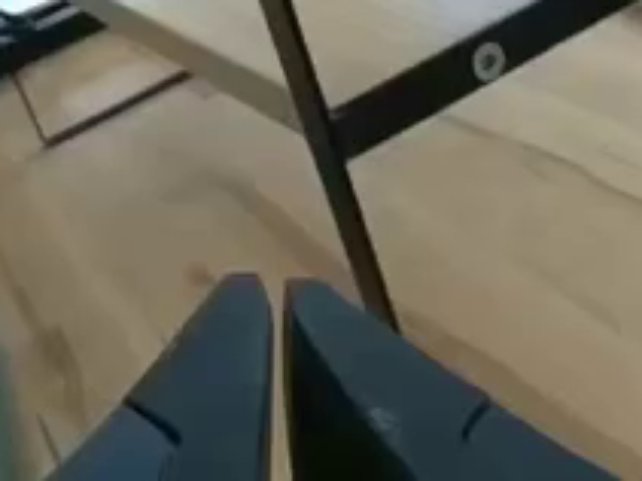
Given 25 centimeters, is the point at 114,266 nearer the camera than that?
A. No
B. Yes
A.
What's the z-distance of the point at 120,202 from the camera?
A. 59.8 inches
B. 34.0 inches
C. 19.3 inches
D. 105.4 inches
C.
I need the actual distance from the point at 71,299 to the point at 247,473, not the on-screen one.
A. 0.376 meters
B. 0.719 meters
A.
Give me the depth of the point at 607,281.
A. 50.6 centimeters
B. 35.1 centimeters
B.
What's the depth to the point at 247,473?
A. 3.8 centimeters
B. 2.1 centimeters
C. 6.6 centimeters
C.
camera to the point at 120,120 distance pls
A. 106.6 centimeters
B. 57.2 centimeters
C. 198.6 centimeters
B.
